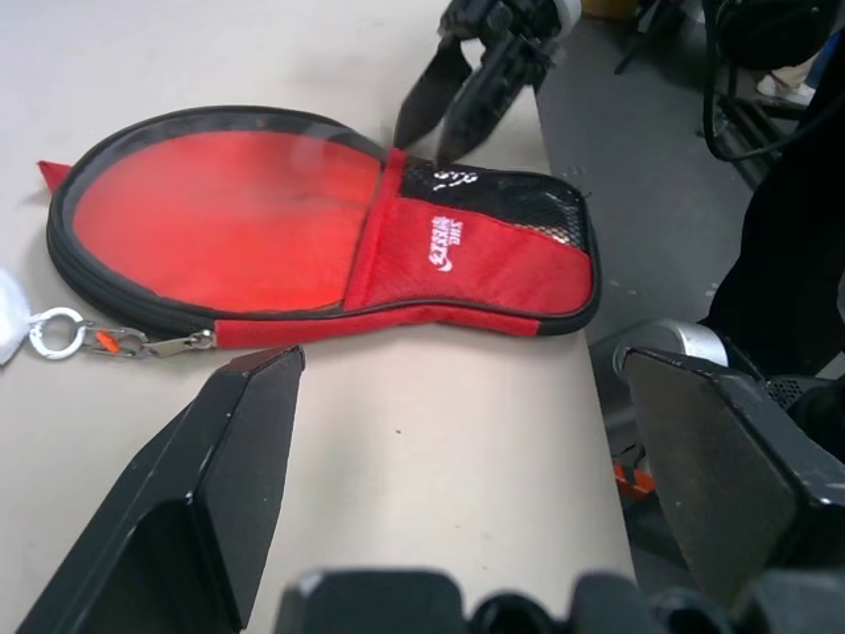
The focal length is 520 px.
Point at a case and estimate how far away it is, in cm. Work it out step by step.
Position in the image: (266, 217)
Endpoints: (46, 227), (592, 227)
Size in the image = 592 - 46 = 546 px
Real size ≈ 26.8 cm
Depth = focal length × real size / size in the image = 520 × 26.8 / 546 = 25.5 cm
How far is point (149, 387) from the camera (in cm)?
21.2
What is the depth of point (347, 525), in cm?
18.8
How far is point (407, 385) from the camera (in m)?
0.231
